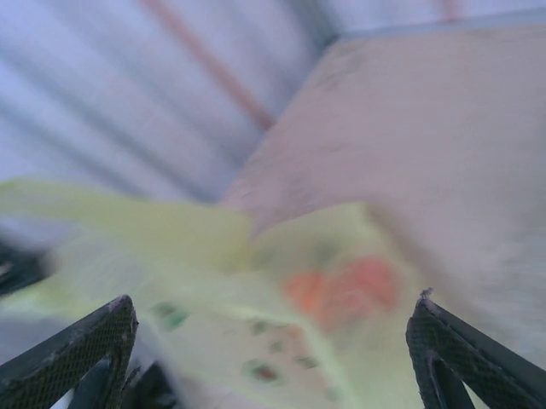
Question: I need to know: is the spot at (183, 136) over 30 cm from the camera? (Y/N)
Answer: Y

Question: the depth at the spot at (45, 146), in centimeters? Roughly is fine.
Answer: approx. 56 cm

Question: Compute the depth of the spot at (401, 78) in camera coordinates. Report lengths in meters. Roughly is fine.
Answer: approx. 0.55 m

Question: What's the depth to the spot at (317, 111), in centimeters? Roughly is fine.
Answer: approx. 65 cm

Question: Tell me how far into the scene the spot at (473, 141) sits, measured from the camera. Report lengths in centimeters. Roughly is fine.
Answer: approx. 42 cm

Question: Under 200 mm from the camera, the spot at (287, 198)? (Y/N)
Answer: N

